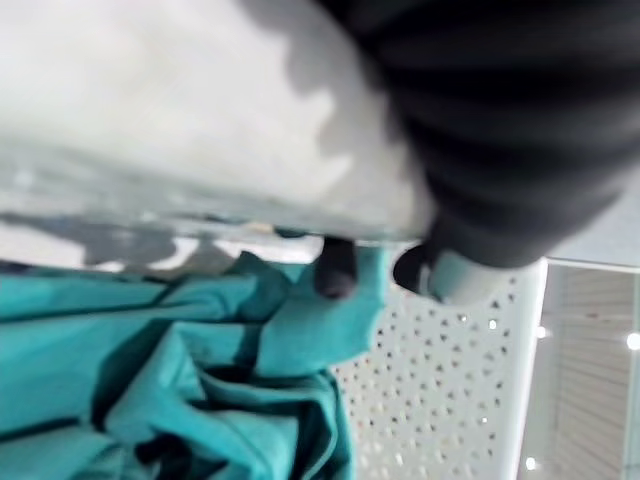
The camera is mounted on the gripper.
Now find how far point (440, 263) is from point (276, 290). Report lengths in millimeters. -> 76 millimeters
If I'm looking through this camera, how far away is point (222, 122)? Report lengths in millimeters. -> 48 millimeters
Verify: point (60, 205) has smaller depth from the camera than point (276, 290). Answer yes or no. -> yes
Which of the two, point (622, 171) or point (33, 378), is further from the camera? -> point (33, 378)
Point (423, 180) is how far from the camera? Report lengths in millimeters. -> 72 millimeters
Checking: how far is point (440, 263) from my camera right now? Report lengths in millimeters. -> 88 millimeters
